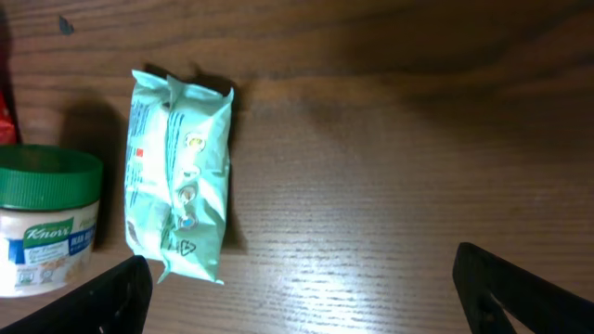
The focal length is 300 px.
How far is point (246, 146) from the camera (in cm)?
19.4
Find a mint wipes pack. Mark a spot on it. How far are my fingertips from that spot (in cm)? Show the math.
Where the fingertips would meet: pixel (293, 276), depth ≈ 9.5 cm
Mint wipes pack: pixel (176, 181), depth ≈ 17.9 cm
Forward = object depth - fingertip depth = 17.9 - 9.5 = 8.4 cm
Right of the fingertips ≈ -7.0 cm
Down from the fingertips ≈ -2.5 cm
Straight-line distance = √(forward² + right² + down²) = √(8.4² + (-7.0)² + (-2.5)²) = 11.2 cm
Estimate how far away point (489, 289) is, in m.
0.073
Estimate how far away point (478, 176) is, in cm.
16.3
